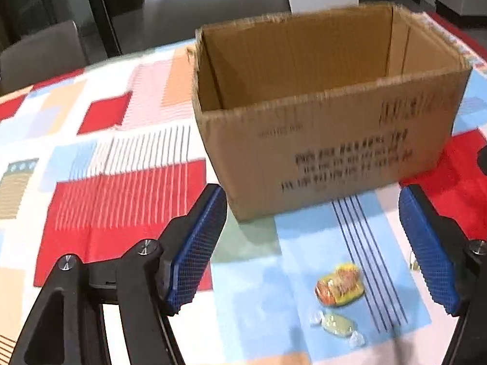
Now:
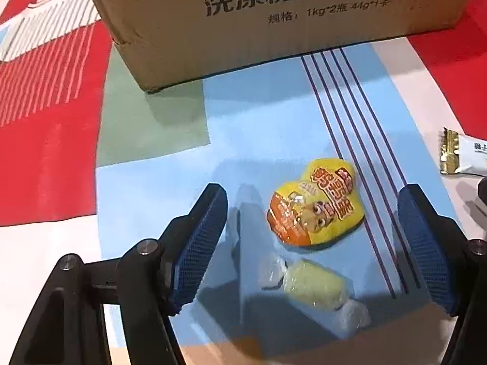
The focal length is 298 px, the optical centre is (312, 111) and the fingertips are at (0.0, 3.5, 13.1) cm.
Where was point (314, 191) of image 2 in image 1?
[338, 279]
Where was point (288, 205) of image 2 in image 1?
[325, 285]
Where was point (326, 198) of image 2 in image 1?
[344, 282]
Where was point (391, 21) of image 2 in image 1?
[387, 177]
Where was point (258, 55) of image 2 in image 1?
[307, 203]
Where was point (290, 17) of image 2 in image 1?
[326, 187]
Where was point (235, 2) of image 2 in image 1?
[297, 184]
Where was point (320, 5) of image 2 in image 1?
[343, 179]
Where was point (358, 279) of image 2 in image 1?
[360, 322]
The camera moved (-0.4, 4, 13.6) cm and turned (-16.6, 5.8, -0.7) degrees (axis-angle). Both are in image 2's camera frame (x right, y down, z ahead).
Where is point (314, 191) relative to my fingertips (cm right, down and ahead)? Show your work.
Same point in image 1: (338, 279)
Lens distortion: too large to triangulate
Depth by eye ~ 12.2 cm
Right of the camera = (x - centre x) * depth / focal length = (314 - 312) * 12.2 / 298 = 0.1 cm
Down from the camera = (y - centre y) * depth / focal length = (191 - 111) * 12.2 / 298 = 3.3 cm
From the fingertips = (right, down, depth) - fingertips = (0.1, 3.3, 12.2) - (0.0, 3.5, 13.1) = (0.1, -0.2, -0.9) cm
Between the fingers? yes
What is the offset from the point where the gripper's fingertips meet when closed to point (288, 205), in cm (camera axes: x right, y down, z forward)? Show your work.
Same point in image 1: (325, 285)
Lens distortion: too large to triangulate
Depth by eye ~ 11.8 cm
Right of the camera ~ -1.0 cm
Down from the camera ~ 3.9 cm
From the fingertips = (right, down, depth) - fingertips = (-1.0, 3.9, 11.8) - (0.0, 3.5, 13.1) = (-1.0, 0.4, -1.3) cm
Between the fingers? yes
